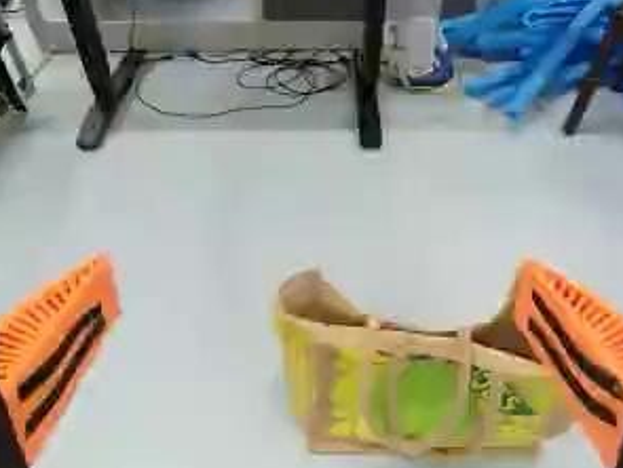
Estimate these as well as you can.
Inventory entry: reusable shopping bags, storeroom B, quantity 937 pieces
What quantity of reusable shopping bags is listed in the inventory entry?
937 pieces
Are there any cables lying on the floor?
Yes, black ones.
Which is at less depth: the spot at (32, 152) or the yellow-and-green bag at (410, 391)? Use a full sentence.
Comparing the spot at (32, 152) and the yellow-and-green bag at (410, 391), the smaller distance from the camera belongs to the yellow-and-green bag at (410, 391).
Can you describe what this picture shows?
Two orange gripper fingers frame a pale floor with an open patterned bag, while black furniture legs, tangled cables and a pile of blue material sit in the background.
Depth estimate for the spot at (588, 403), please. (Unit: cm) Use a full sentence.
In camera coordinates, the spot at (588, 403) has a depth of 14 cm.
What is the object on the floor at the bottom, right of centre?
It is an open tan shopping bag with handles and a yellow and green design.
